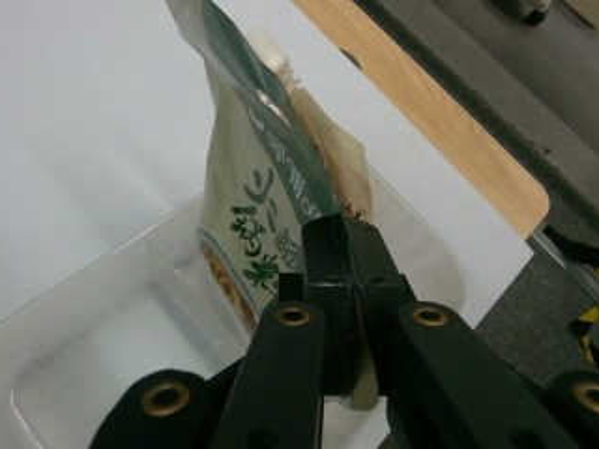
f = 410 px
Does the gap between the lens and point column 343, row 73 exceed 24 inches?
no

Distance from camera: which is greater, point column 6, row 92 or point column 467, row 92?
point column 467, row 92

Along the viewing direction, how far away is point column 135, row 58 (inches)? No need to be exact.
13 inches

